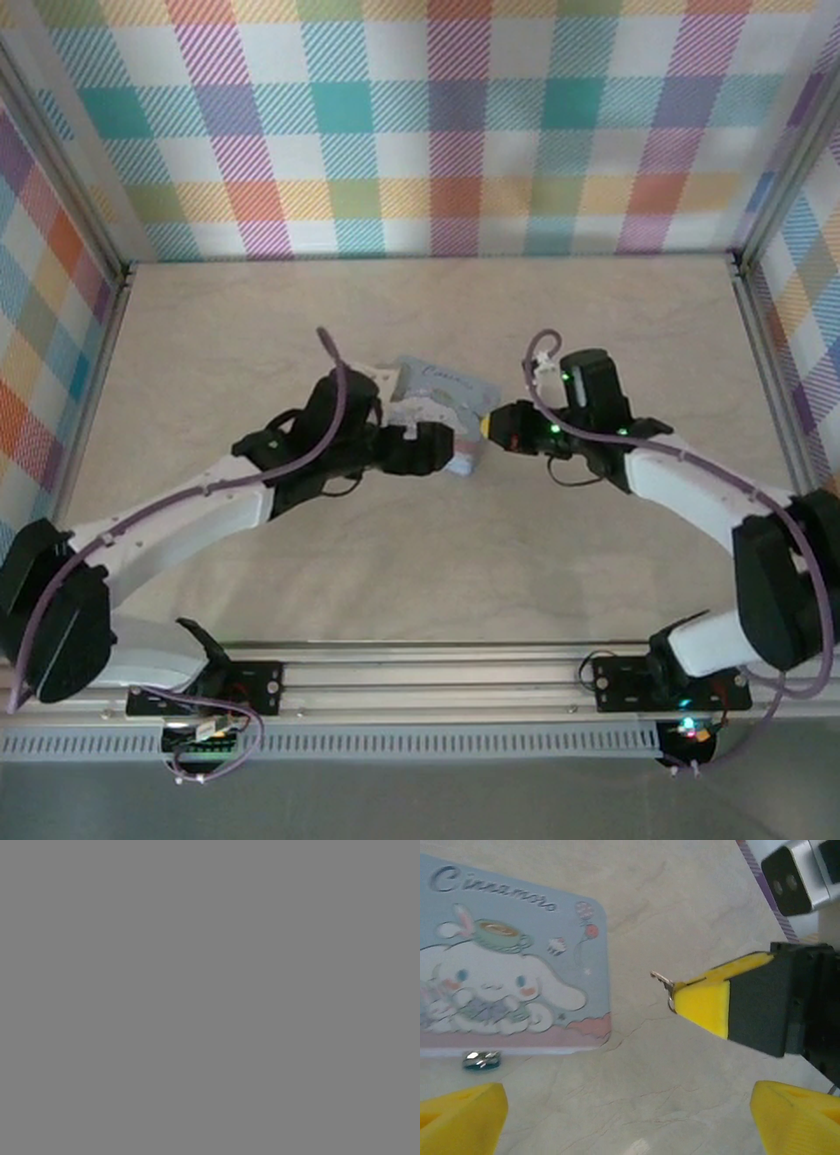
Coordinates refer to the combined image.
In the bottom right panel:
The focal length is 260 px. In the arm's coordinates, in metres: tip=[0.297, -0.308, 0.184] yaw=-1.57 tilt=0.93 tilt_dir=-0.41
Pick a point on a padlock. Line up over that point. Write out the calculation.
Padlock: at (481, 1059)
Going straight down, the gripper lands at: (538, 1097)
Gap right in the image: about -0.050 m
Gap up in the image: about 0.026 m
Image right, in the arm's axes = (cos(yaw), sin(yaw)) = (cos(-1.57), sin(-1.57)) = (0.001, -1.000)
Image up, in the arm's axes = (-sin(yaw), cos(yaw)) = (1.000, 0.001)
Move = gap right * image right + gap up * image up = -0.050 * (0.001, -1.000) + 0.026 * (1.000, 0.001) = (0.026, 0.050) m
Target = tip + move = (0.297, -0.308) + (0.026, 0.050) = (0.323, -0.258) m
Length of the move = sqrt(0.026^2 + 0.050^2) = 0.056 m
Lined up to begin with (within 0.02 m)? 0.056 >= 0.02, so no
